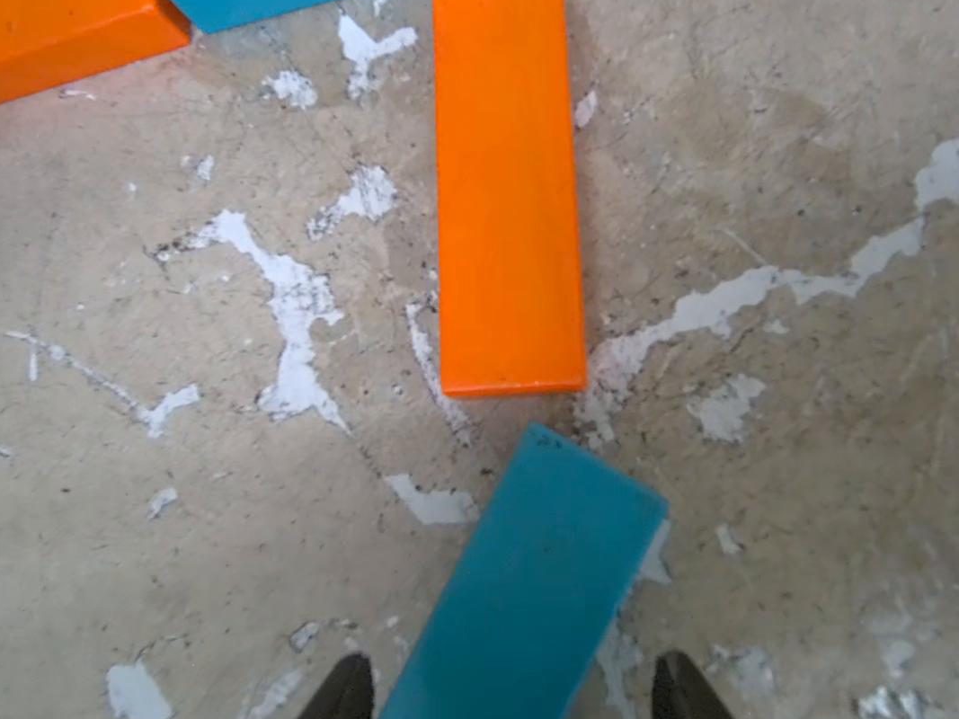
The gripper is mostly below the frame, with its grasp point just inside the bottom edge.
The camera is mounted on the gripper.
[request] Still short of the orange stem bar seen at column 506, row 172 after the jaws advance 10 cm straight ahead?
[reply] No
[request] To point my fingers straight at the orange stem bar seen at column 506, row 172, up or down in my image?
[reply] I'd say up.
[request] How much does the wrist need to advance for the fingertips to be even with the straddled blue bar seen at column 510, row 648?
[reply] 1.3 cm or so.
